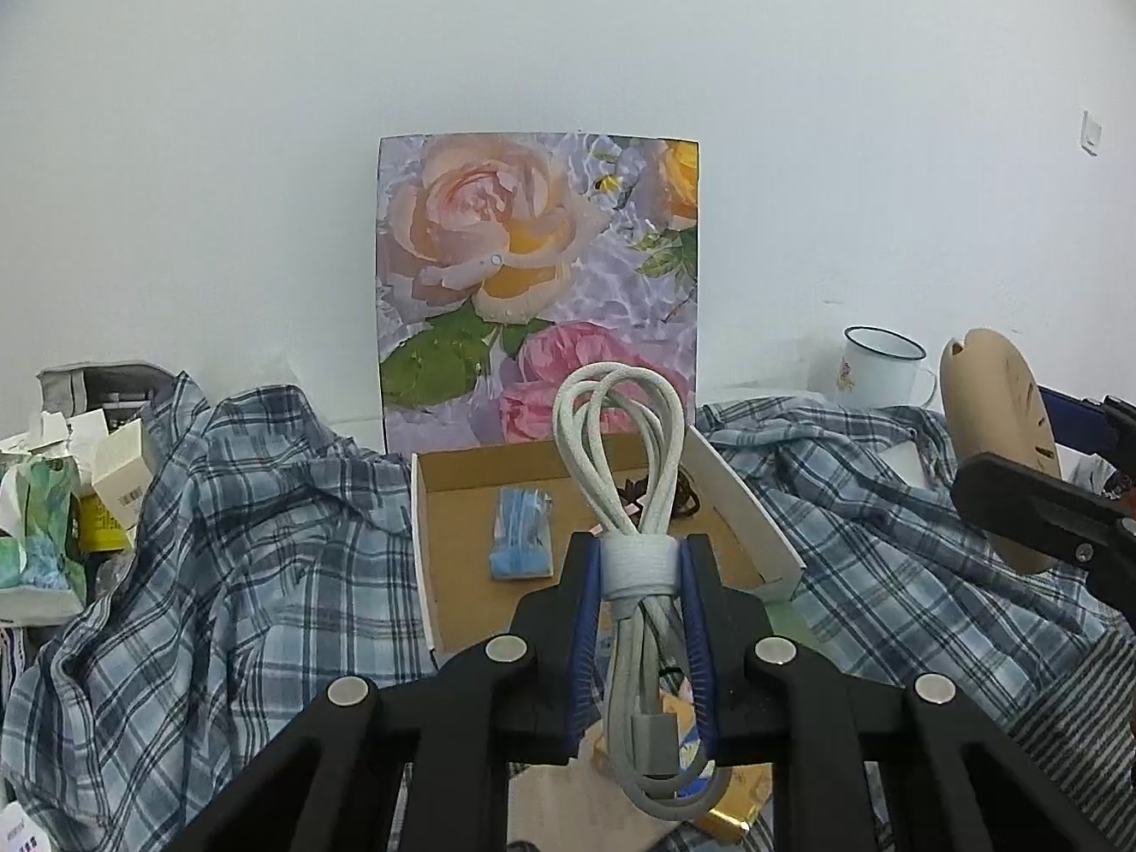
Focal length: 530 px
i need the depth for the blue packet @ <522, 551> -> around 333 mm
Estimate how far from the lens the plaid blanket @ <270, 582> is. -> around 292 mm
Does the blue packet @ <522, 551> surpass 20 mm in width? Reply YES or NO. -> YES
